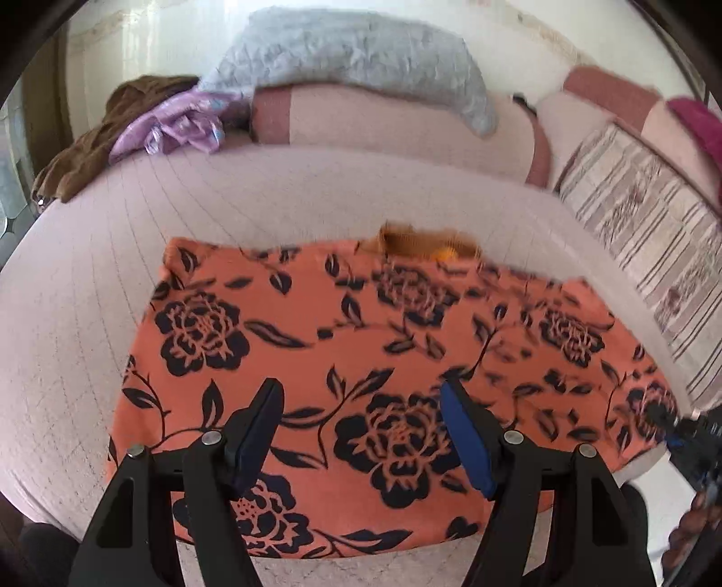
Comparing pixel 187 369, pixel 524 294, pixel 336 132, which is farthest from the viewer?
pixel 336 132

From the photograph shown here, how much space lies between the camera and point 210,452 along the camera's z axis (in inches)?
2.54

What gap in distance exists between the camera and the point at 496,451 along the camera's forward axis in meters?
0.07

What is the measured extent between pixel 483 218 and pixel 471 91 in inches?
12.60

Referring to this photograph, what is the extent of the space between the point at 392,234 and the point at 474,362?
14.3 centimetres

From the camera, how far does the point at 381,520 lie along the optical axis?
0.11m

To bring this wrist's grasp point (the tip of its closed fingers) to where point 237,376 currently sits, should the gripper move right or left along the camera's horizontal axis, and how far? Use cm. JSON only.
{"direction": "left", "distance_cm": 7.3}

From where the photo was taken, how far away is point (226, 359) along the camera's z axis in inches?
6.20

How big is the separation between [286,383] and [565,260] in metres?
0.46

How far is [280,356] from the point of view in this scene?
6.55 inches

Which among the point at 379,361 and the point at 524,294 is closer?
the point at 379,361

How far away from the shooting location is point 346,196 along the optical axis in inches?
13.81

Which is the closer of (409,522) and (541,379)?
(409,522)

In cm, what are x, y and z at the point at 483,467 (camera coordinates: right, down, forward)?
(3.7, 4.6, 6.7)

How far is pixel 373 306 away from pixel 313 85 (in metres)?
0.50

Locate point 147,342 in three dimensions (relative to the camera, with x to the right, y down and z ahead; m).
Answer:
(-0.145, 0.022, 0.149)

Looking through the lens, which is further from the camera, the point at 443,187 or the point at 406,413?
the point at 443,187

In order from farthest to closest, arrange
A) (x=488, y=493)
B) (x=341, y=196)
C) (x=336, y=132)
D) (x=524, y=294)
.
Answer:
(x=336, y=132), (x=341, y=196), (x=524, y=294), (x=488, y=493)

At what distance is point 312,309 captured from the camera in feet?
0.64

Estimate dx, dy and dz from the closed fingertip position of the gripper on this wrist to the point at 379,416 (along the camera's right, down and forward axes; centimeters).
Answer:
(1.1, 2.6, 2.0)

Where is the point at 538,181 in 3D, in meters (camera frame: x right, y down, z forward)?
(0.493, -0.357, 0.599)

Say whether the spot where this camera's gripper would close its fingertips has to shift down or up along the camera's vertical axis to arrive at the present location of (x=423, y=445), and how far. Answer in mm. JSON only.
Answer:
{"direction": "down", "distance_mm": 41}

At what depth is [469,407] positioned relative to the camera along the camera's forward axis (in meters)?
0.09

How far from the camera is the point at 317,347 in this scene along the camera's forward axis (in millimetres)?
175

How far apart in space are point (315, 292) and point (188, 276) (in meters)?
0.10

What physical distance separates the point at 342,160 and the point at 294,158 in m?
0.09

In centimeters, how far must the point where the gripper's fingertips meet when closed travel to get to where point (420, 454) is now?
5.7
